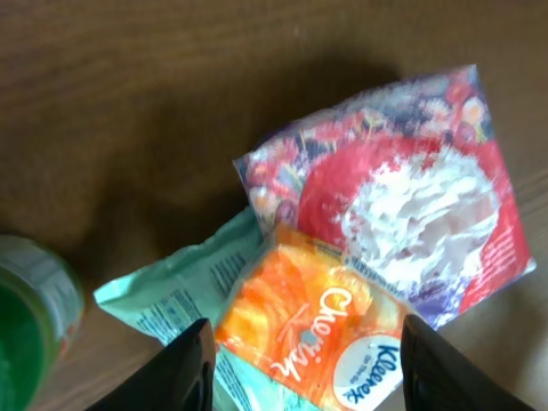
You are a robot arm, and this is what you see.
the green-lidded jar sideways distance from gripper: 9.5 centimeters left
hand lateral shift for the orange packet: 0.1 centimeters right
the orange packet distance along gripper axis: 3.9 centimeters
